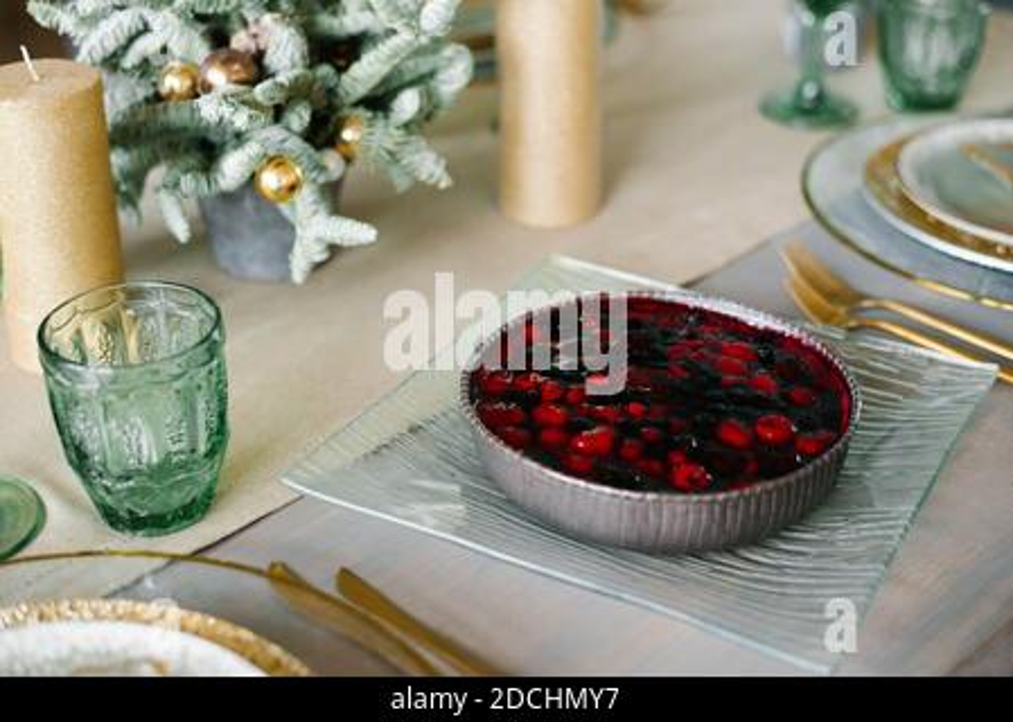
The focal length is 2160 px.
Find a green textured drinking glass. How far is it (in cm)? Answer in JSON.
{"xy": [141, 400], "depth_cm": 99.8}
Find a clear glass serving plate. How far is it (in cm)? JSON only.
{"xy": [698, 590], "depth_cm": 97.8}
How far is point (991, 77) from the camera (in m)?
1.578
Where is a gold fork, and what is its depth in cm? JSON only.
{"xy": [853, 321], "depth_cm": 120.1}
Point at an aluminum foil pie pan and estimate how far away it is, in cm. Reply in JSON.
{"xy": [662, 508], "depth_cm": 96.3}
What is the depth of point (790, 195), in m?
1.380
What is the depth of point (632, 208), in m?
1.358
